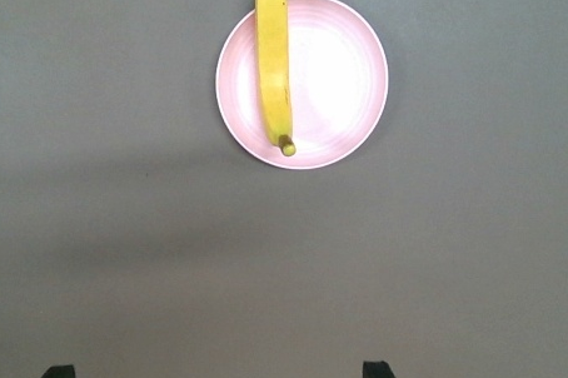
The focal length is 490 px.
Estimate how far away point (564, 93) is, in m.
0.563
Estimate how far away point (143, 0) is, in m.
0.557
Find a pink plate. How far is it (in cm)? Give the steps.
Position in the image: (339, 66)
Opposite edges: (222, 117), (382, 48)
Apparent span = sqrt((382 - 222)^2 + (117 - 48)^2) = 174 px
Physical span ≈ 19.7 cm
Distance from the camera = focal length * physical span / apparent span = 490 * 19.7 / 174 = 55.5 cm
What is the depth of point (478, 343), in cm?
64.6
